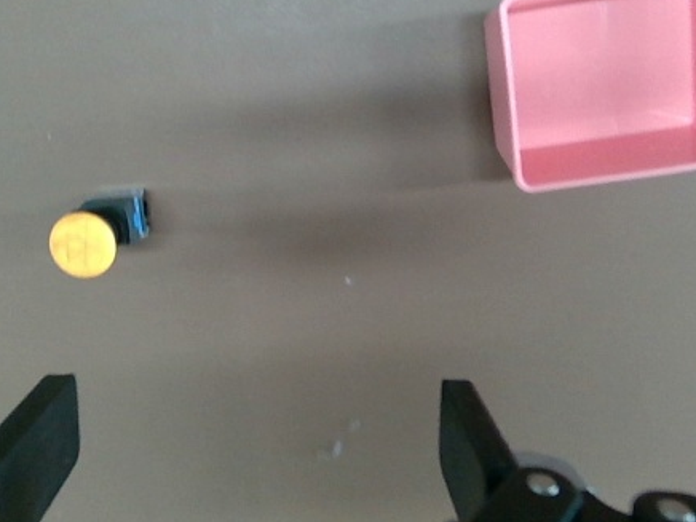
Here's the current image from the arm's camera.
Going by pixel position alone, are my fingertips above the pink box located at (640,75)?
no
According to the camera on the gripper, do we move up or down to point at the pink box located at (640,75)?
up
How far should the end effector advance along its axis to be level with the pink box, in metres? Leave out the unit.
0.241
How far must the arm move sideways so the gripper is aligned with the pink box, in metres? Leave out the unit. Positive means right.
0.229
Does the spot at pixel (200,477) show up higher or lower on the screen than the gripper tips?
lower
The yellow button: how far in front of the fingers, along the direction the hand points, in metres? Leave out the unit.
0.192
